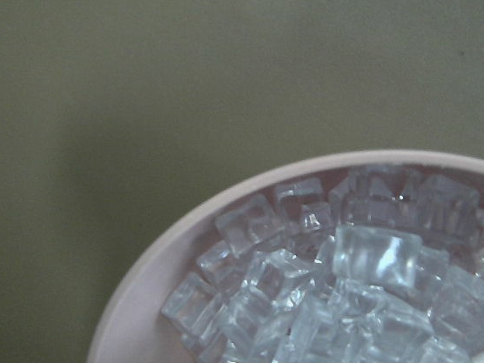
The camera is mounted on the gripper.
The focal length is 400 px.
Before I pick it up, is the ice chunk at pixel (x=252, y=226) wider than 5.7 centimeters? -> no
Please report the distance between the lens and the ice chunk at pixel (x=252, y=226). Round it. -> 0.17 meters
